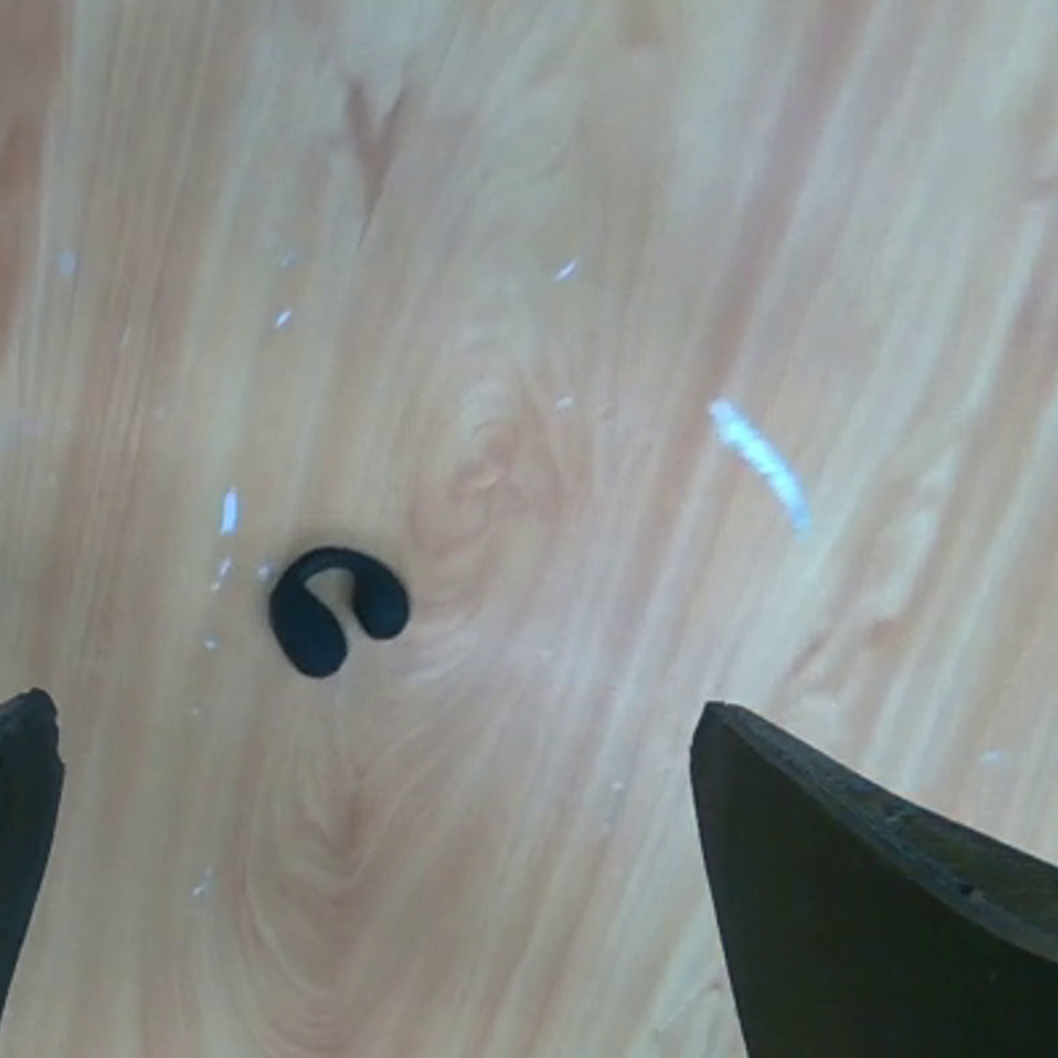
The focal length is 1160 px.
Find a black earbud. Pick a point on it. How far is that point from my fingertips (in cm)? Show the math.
Where the fingertips would meet: at (375, 725), depth ≈ 14.9 cm
Black earbud: at (305, 624), depth ≈ 22.3 cm
Ahead = object depth - fingertip depth = 22.3 - 14.9 = 7.4 cm
Right of the fingertips ≈ -1.4 cm
Down from the fingertips ≈ -1.1 cm
Straight-line distance = √(ahead² + right² + down²) = √(7.4² + (-1.4)² + (-1.1)²) = 7.6 cm
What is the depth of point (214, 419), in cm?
22.0
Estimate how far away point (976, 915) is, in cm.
8.3
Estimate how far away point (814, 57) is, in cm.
21.3
